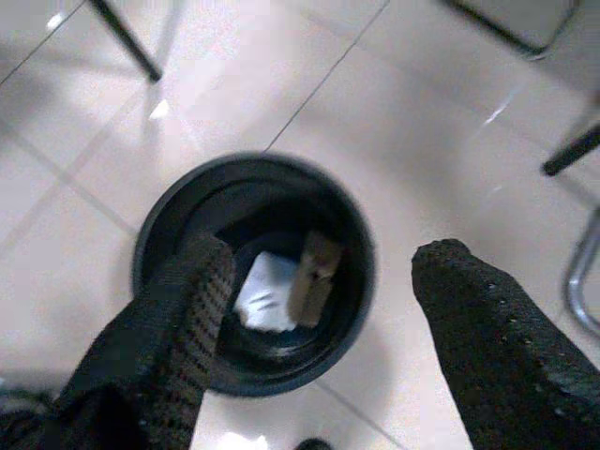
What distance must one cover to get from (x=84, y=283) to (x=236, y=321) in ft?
0.952

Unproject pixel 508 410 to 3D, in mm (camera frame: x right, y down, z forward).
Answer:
(34, 31, 62)

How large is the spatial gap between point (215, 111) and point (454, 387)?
2.372 feet

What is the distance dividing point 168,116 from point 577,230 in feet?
2.469

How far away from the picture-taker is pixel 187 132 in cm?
72.4

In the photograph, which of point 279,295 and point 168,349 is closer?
point 168,349

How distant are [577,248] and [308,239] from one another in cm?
43.7

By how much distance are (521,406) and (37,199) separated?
33.62 inches

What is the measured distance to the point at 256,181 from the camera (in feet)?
1.482

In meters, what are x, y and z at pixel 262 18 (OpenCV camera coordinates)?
(-0.083, -0.415, 0.784)

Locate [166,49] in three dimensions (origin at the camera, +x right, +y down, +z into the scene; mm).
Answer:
(-278, -348, 775)

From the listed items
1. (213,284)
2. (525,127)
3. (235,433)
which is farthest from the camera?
(525,127)

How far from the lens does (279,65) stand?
75.2 centimetres

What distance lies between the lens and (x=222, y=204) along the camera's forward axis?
19.23 inches

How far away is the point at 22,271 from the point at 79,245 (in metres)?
0.111

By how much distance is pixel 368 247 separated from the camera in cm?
38.9

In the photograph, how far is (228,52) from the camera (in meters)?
0.764

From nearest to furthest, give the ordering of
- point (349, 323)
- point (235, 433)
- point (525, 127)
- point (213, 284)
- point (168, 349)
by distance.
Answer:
1. point (168, 349)
2. point (213, 284)
3. point (349, 323)
4. point (235, 433)
5. point (525, 127)

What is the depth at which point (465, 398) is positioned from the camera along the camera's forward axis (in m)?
0.076

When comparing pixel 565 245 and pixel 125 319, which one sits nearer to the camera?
pixel 125 319

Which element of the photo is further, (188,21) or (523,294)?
(188,21)

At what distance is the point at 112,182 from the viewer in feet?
2.337

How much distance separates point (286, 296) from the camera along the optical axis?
0.599 m
